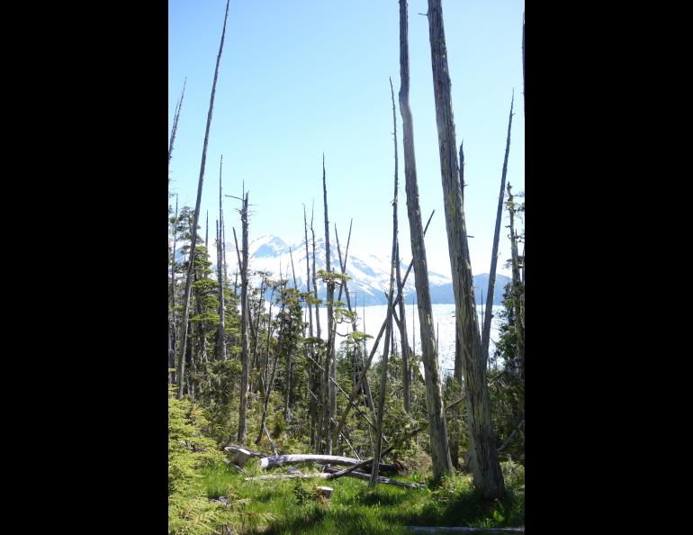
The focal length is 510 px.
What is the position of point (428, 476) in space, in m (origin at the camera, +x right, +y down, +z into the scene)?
(1.33, 3.37, 8.29)

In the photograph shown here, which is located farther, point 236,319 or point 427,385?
point 236,319

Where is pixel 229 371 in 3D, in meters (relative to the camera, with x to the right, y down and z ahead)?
(-3.80, 3.39, 16.73)

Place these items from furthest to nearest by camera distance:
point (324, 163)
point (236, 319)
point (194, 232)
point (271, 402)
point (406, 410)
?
point (236, 319) > point (271, 402) > point (324, 163) > point (406, 410) > point (194, 232)

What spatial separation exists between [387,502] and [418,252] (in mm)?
3392

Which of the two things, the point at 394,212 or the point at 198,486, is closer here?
the point at 198,486

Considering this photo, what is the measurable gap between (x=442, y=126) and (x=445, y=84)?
512 mm

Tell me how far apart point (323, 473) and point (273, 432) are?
7871 millimetres

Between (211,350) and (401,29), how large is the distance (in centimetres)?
1887

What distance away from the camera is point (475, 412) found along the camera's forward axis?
19.7 ft

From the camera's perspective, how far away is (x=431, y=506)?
6105 millimetres

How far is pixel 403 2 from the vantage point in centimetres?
730

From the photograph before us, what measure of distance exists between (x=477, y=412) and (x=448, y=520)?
120 centimetres

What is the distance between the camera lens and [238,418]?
15.6 m

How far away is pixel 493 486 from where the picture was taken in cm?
581

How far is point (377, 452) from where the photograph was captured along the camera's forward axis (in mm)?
6945

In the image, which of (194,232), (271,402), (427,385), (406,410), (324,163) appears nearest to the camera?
(427,385)

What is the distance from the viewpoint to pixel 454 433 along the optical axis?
10.8m

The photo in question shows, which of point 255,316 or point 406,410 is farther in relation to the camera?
point 255,316

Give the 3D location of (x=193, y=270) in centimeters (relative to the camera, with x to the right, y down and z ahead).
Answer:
(-553, 11, 1858)

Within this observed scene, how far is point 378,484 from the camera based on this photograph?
7.84 m

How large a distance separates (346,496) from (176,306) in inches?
606

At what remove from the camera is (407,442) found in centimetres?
930
